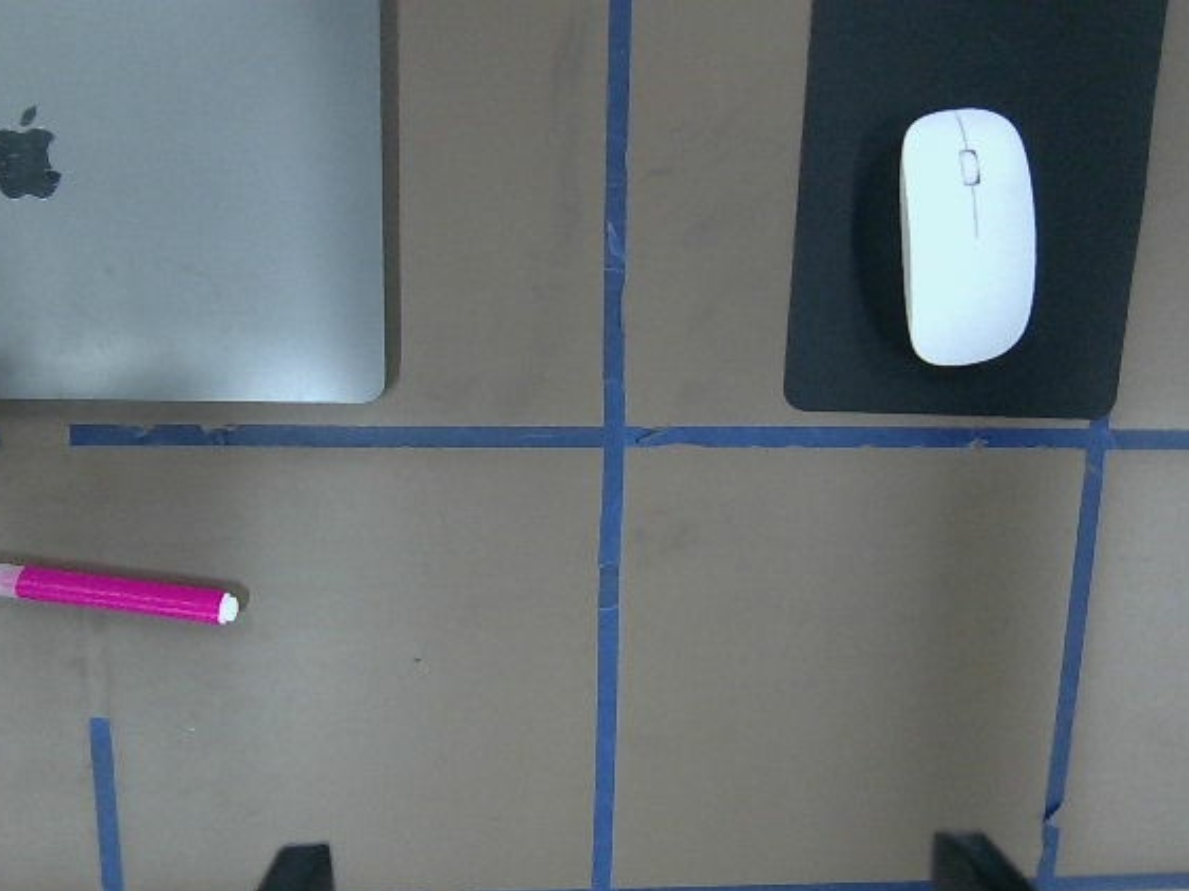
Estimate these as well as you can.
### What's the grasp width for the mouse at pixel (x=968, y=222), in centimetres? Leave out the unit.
6.1

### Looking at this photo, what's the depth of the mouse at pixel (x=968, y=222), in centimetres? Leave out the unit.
43.2

